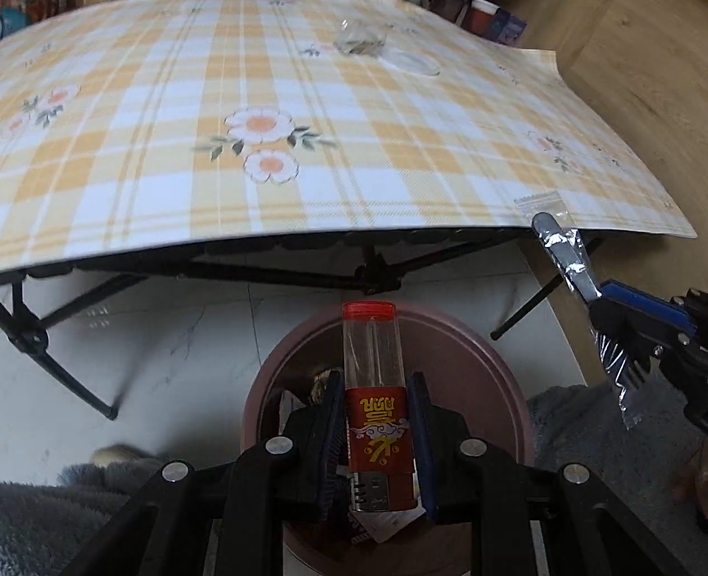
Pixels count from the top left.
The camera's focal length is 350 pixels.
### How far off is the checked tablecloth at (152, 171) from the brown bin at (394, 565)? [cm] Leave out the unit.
32.7

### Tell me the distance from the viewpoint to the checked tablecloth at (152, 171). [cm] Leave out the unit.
13.5

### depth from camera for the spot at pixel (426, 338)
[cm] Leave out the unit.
34.5

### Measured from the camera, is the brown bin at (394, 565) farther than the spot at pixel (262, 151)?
yes

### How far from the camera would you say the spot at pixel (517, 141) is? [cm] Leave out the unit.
26.2

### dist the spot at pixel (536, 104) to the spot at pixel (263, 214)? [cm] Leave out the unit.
42.1

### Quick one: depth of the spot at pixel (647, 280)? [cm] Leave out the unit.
58.8

